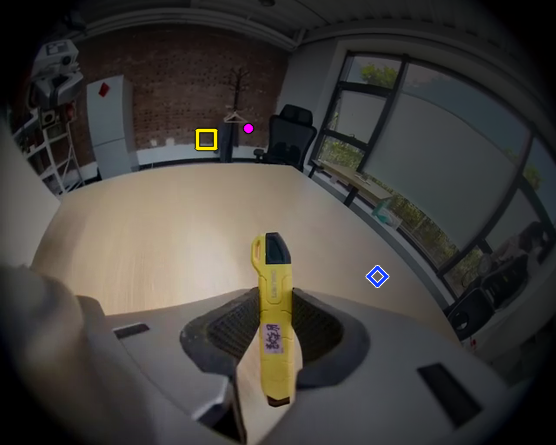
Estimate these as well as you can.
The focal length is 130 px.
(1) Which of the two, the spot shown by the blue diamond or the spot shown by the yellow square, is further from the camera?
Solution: spot shown by the yellow square
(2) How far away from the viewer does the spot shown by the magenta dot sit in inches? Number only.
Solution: 78.6
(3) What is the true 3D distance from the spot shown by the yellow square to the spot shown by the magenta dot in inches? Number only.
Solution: 29.4
